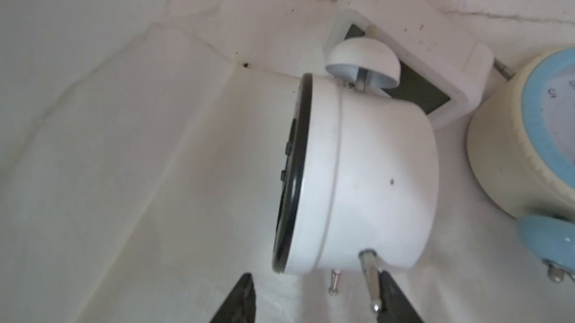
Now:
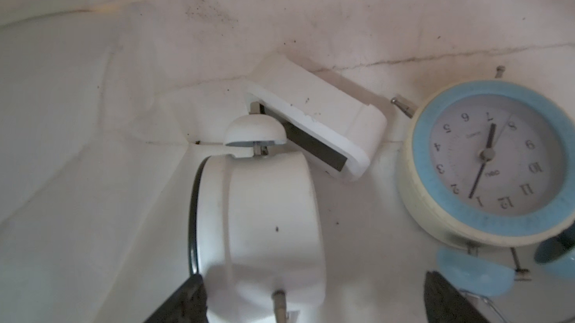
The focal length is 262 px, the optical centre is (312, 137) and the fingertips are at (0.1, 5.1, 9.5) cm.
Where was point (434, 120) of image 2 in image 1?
[548, 78]
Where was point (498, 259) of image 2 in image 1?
out of view
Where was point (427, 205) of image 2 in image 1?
[530, 166]
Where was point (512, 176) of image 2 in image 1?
out of view
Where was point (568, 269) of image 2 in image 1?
out of view
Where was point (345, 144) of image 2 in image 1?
[461, 81]
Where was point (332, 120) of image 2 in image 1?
[448, 53]
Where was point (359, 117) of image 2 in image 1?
[473, 56]
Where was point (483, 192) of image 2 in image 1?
out of view
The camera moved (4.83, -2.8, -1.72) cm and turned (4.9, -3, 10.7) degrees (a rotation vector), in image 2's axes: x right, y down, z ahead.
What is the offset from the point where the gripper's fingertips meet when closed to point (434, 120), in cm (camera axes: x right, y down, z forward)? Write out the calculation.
Match in image 1: (548, 78)
Lens distortion: small
With the camera's turn undone = (548, 78) rotated by (-4.9, 3, -10.7) degrees = (554, 54)
Parallax in x = 554 - 434 = 120 px
Pixels from centre = 554 - 312 = 242 px
Depth = (focal length * move right - pixels from centre * move ahead) / parallax = (262 * 4.83 - 242 * (-1.72)) / 120 = (1265.46 - (-416.24)) / 120 = 1681.7 / 120 = 14.0 cm
Right of the camera = (x - centre x) * depth / focal length = (434 - 312) * 14.0 / 262 = 6.5 cm
Down from the camera = (y - centre y) * depth / focal length = (120 - 137) * 14.0 / 262 = -0.9 cm
From the fingertips = (right, down, depth) - fingertips = (6.5, -0.9, 14.0) - (0.1, 5.1, 9.5) = (6.4, -6.0, 4.5) cm
Would closing now pinch that exact spot? no
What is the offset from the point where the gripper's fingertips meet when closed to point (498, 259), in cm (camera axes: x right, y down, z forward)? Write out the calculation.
Match in image 1: out of view, so can't triangulate
Depth: about 12.5 cm
Right of the camera: about 8.9 cm
Down from the camera: about 5.4 cm
From the fingertips = (right, down, depth) - fingertips = (8.9, 5.4, 12.5) - (0.1, 5.1, 9.5) = (8.8, 0.3, 3.0) cm
Would closing now pinch that exact spot? no
